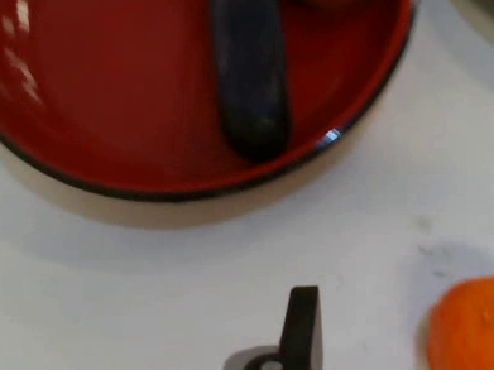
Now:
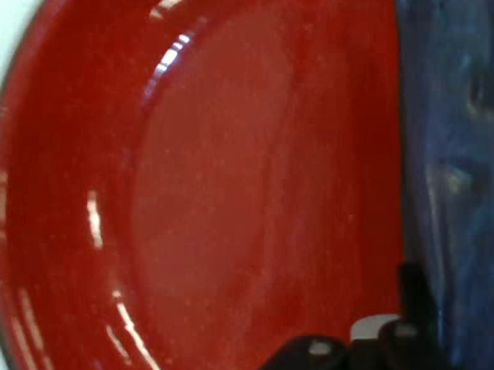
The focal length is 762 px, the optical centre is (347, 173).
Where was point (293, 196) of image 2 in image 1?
[140, 14]
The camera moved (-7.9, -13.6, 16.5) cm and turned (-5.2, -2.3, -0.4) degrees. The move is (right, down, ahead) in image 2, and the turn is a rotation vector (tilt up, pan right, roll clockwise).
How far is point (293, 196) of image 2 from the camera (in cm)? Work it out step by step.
In image 1: (140, 14)
Lens distortion: small
Corrected for the turn = (140, 14) rotated by (5.2, 2.3, 0.4) degrees = (169, -59)
Disparity in y = -59 - 196 = -255 px
Pixels from centre = -59 - 173 = -232 px
Depth = (focal length × move down - pixels from centre × move ahead) / disparity = (762 × (-13.6) - (-232) × 16.5) / (-255) = (-10363.2 - (-3828)) / (-255) = -6535.2 / (-255) = 25.6 cm
